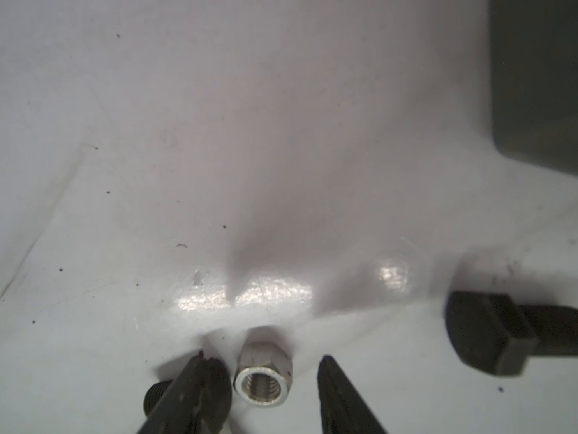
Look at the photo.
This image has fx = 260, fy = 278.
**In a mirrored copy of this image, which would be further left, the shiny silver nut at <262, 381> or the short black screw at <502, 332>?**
the short black screw

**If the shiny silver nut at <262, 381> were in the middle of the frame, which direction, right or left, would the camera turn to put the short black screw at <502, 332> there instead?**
right

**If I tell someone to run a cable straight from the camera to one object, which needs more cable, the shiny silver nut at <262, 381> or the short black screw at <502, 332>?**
the shiny silver nut

